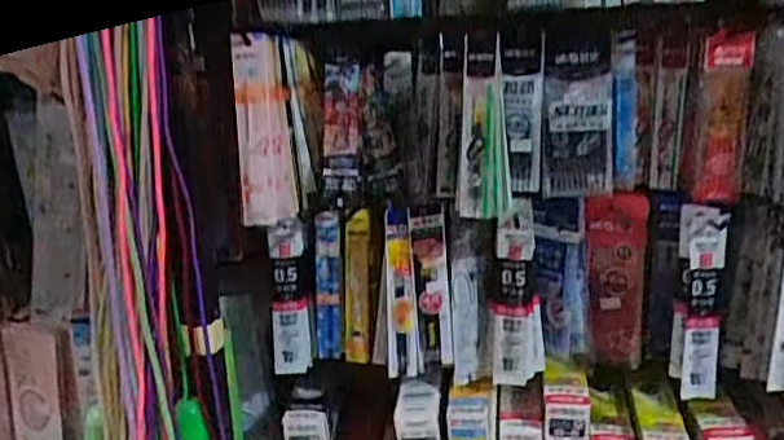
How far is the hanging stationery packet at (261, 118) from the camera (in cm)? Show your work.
Opposite edges: (257, 33), (271, 226)
True size ≈ 18.4 cm
Size in pixels = √((271 − 257)² + (226 − 33)²) = 194 px
Focal length ≈ 740 px
Distance = focal length × true size / size in pixels = 740 × 18.4 / 194 = 70.2 cm
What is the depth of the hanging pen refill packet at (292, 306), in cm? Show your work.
Opposite edges: (285, 218), (294, 374)
True size ≈ 17.3 cm
Size in pixels = √((294 − 285)² + (374 − 218)²) = 156 px
Distance = focal length × true size / size in pixels = 740 × 17.3 / 156 = 82.1 cm
